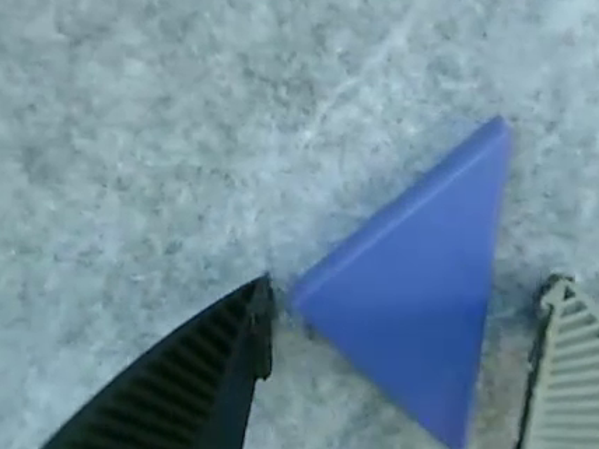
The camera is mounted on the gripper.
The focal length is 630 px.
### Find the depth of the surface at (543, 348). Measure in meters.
0.100 m

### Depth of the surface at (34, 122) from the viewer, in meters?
0.108 m

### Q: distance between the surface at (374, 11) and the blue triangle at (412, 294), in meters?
0.048 m

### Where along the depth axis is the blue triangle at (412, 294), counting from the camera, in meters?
0.111 m

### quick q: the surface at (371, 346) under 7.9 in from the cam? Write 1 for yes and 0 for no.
1

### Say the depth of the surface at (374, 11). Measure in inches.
3.8 in

